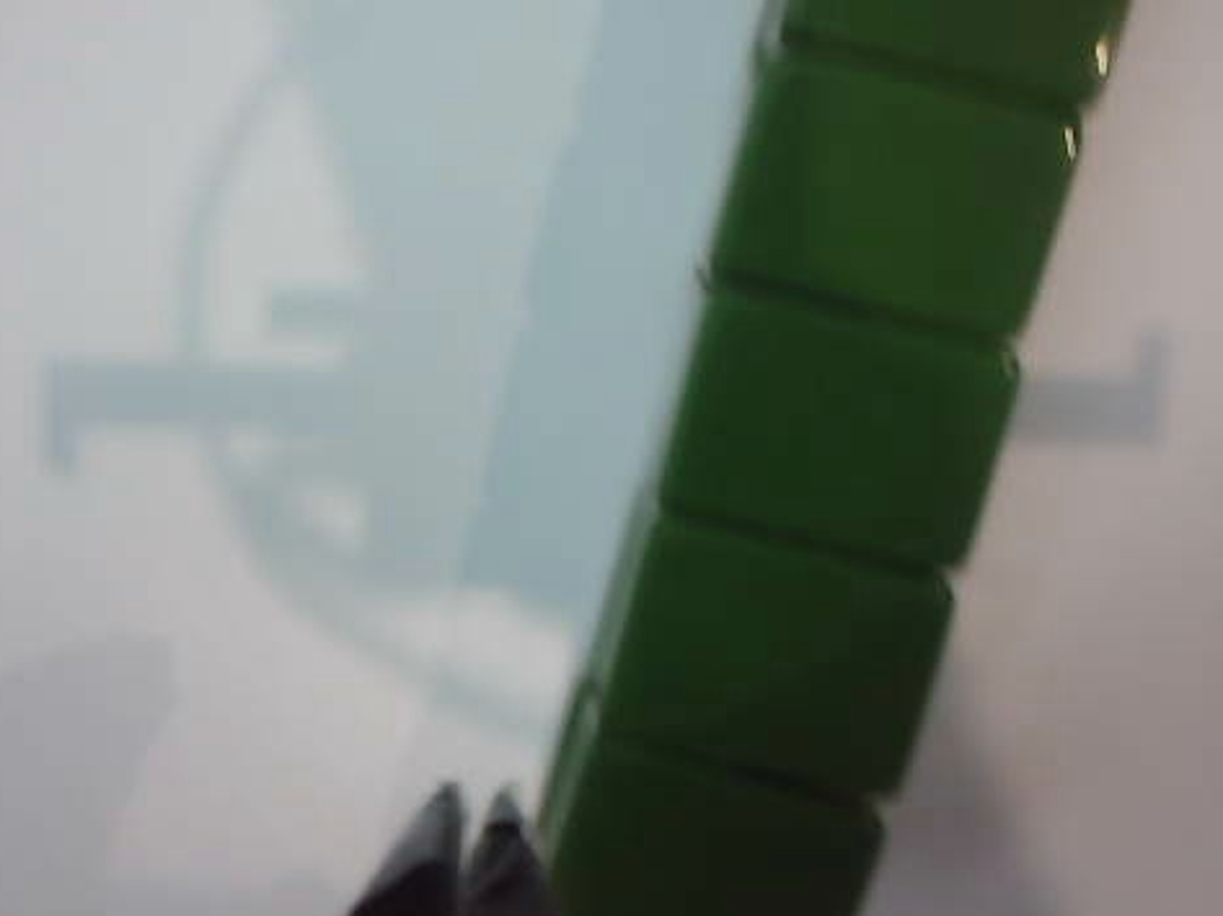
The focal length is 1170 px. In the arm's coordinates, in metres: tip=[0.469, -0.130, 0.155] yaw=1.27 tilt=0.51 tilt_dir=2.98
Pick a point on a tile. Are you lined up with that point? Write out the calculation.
Tile: pixel (890, 192)
Going straight down, the gripper lands at: (577, 591)
Error right in the picture ≈ 0.043 m
Error up in the picture ≈ 0.063 m
Picture right, in the arm's axes = (cos(yaw), sin(yaw)) = (cos(1.27), sin(1.27)) = (0.296, 0.955)
Picture up, in the arm's axes = (-sin(yaw), cos(yaw)) = (-0.955, 0.296)
Move = error right · picture right + error up · picture up = 0.043 · (0.296, 0.955) + 0.063 · (-0.955, 0.296) = (-0.047, 0.060) m
Target = tip + move = (0.469, -0.130) + (-0.047, 0.060) = (0.422, -0.070) m
Distance to move = √((-0.047)² + 0.060²) = 0.076 m
Lined up (within 0.02 m)? 0.076 ≥ 0.02, so no
